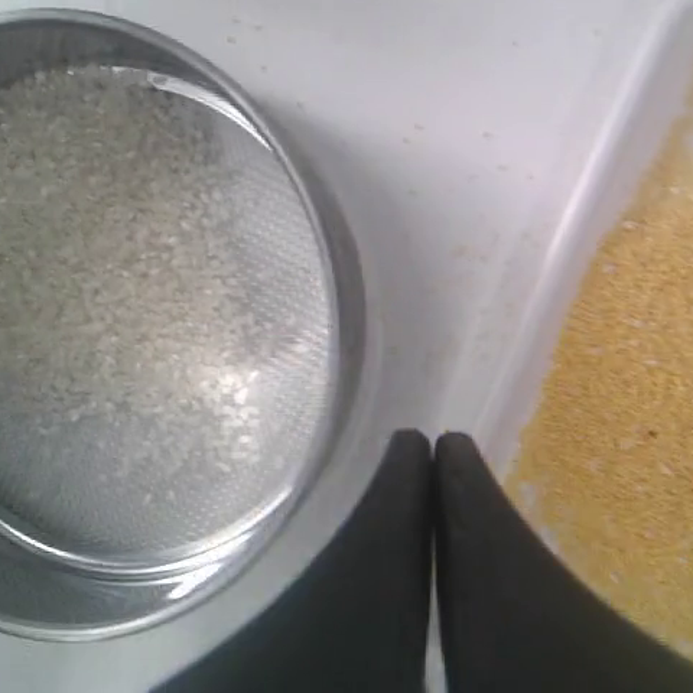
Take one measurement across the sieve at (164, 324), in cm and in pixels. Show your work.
True size ~ 19.1 cm
Endpoints: (164, 36), (164, 615)
Size in pixels = 615 - 36 = 579 px
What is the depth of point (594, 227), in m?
0.244
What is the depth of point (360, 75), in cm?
25.8
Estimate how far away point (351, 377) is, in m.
0.262
